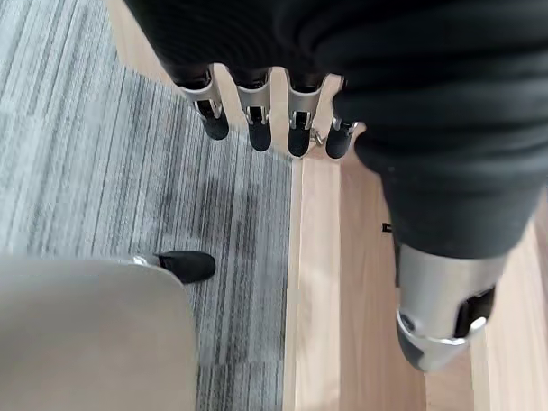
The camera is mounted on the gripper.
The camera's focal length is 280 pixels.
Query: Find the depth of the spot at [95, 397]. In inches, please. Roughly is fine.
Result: ~6 in
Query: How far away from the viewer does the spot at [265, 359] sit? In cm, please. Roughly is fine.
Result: ~60 cm
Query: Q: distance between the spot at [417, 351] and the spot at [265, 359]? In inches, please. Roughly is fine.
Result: ~23 in
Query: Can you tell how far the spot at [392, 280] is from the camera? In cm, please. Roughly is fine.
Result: ~67 cm
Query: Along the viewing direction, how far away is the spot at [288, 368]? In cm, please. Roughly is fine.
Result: ~58 cm
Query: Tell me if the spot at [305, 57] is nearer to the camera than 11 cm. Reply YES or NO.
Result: YES
